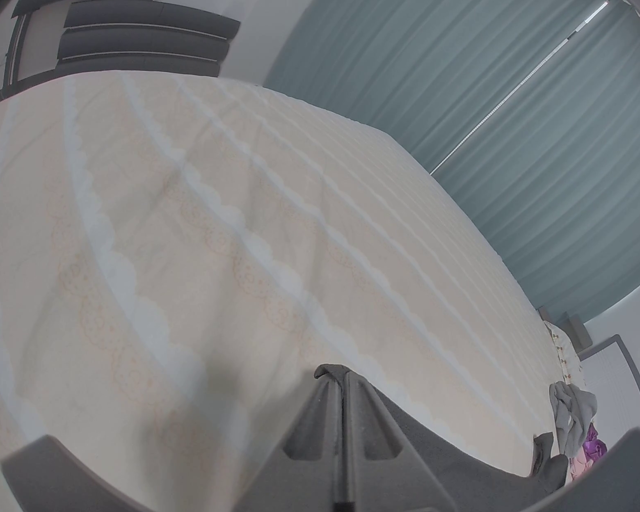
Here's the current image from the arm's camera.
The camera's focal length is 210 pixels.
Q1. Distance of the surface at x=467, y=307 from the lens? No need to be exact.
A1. It's 263 mm away.

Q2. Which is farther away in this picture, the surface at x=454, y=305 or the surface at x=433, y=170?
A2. The more distant is the surface at x=433, y=170.

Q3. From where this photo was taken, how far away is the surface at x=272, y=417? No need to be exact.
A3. About 84 mm.

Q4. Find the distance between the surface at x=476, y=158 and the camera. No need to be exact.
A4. Roughly 1036 mm.

